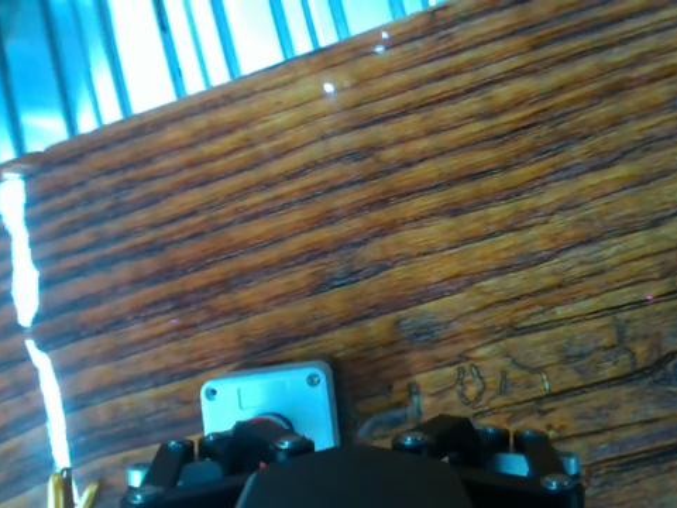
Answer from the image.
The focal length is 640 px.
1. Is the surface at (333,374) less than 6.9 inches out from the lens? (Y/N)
N
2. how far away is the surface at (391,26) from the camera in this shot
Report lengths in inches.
16.9 inches
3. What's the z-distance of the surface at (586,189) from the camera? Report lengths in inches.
16.2 inches
